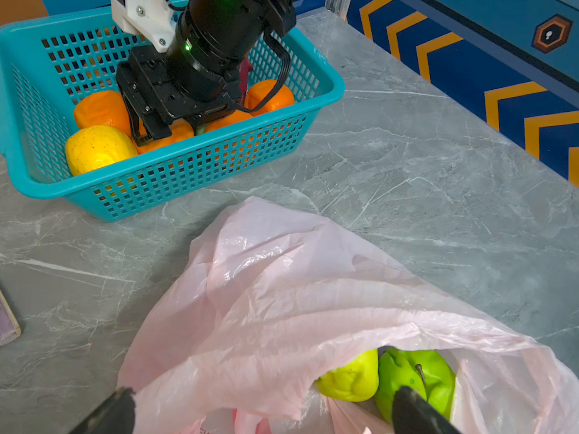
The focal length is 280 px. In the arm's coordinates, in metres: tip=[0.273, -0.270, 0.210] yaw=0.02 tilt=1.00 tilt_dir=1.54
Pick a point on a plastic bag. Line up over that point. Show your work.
Plastic bag: at (285, 302)
Going straight down, the gripper lands at: (243, 414)
Error right in the picture ~ 0.020 m
Error up in the picture ~ 0.055 m
Picture right, in the arm's axes = (cos(yaw), sin(yaw)) = (cos(0.02), sin(0.02)) = (1.000, 0.020)
Picture up, in the arm's axes = (-sin(yaw), cos(yaw)) = (-0.020, 1.000)
Move = error right * picture right + error up * picture up = 0.020 * (1.000, 0.020) + 0.055 * (-0.020, 1.000) = (0.019, 0.055) m
Goal = tip + move = (0.273, -0.270) + (0.019, 0.055) = (0.292, -0.215) m
Length of the move = sqrt(0.019**2 + 0.055**2) = 0.058 m
Lined up already (within 0.02 m)? 0.058 >= 0.02, so no
